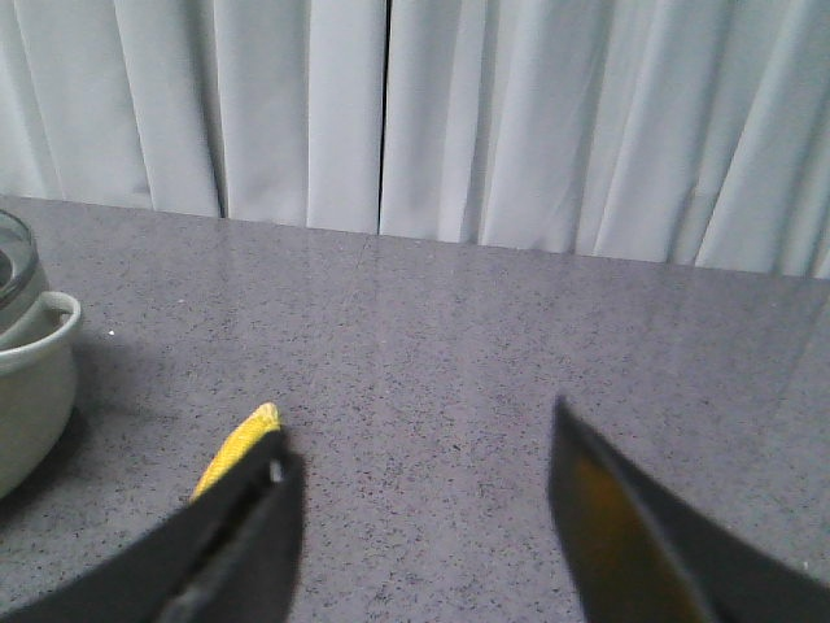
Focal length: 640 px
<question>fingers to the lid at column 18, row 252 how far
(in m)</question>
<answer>0.394 m away.</answer>
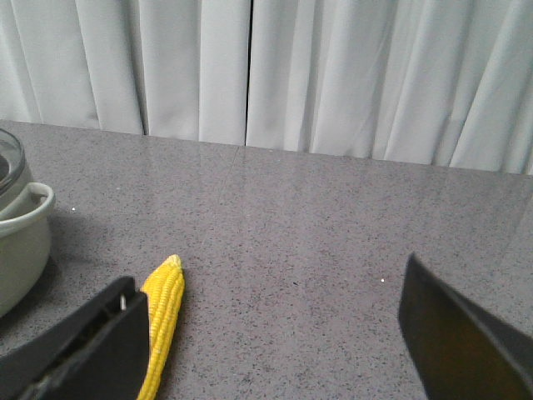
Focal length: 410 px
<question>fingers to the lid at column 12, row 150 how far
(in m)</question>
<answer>0.404 m away.</answer>
